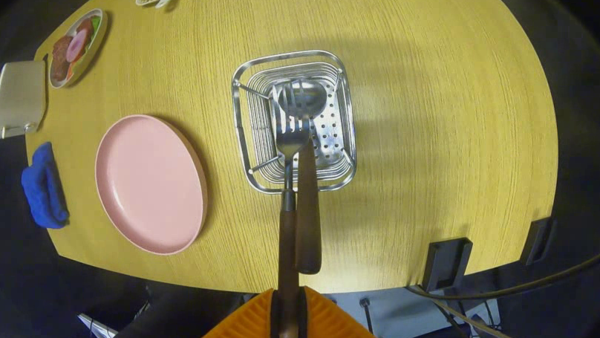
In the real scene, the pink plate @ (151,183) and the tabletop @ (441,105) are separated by 38 centimetres, point to point.
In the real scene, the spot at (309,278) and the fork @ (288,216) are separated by 18 centimetres, point to point.
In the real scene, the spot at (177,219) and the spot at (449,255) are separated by 35 centimetres, point to point.
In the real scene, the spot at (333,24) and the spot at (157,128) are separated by 25 centimetres, point to point.
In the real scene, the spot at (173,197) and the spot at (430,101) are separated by 33 centimetres, point to point.
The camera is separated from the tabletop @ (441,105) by 22 centimetres.
